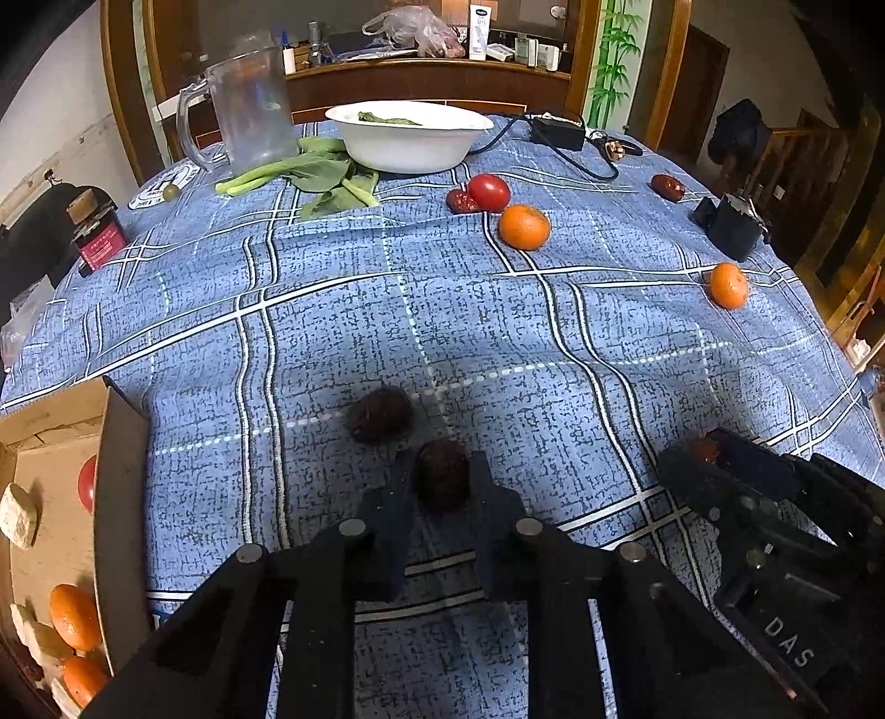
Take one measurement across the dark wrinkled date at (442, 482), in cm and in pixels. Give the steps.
Actual size ≈ 2.8 cm
Opposite edges: (442, 438), (442, 515)
Apparent size = 515 − 438 = 77 px
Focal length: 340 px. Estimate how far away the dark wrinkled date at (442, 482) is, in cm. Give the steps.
Distance = focal length × actual size ÷ apparent size = 340 × 2.8 ÷ 77 = 12.4 cm
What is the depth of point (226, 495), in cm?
11.4
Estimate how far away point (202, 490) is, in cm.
11.4
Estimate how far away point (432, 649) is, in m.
0.087
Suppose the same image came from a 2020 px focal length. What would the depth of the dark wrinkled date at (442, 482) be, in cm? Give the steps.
Distance = focal length × actual size ÷ apparent size = 2020 × 2.8 ÷ 77 = 73.5 cm
